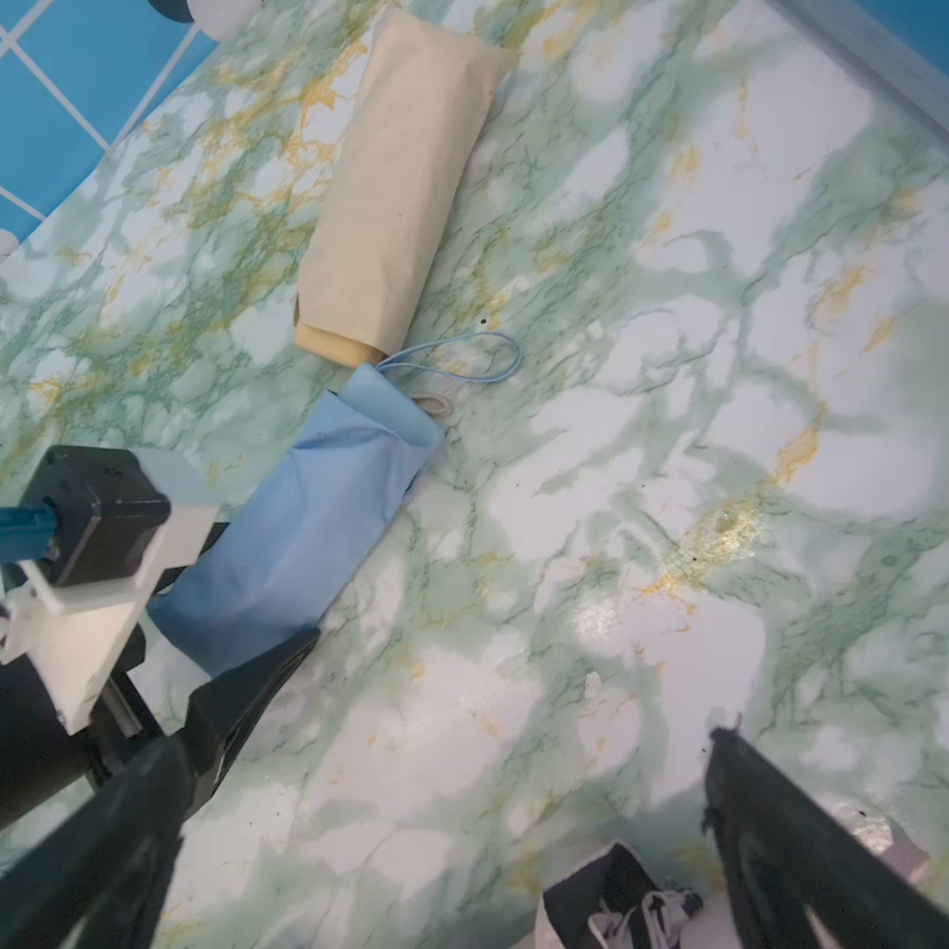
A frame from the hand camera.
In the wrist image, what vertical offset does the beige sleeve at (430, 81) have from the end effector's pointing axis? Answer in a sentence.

I'd say 13.1 cm up.

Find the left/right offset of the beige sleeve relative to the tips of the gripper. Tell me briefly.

Should be 0.3 cm left.

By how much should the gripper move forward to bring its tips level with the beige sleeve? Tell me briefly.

Approx. 26.4 cm.

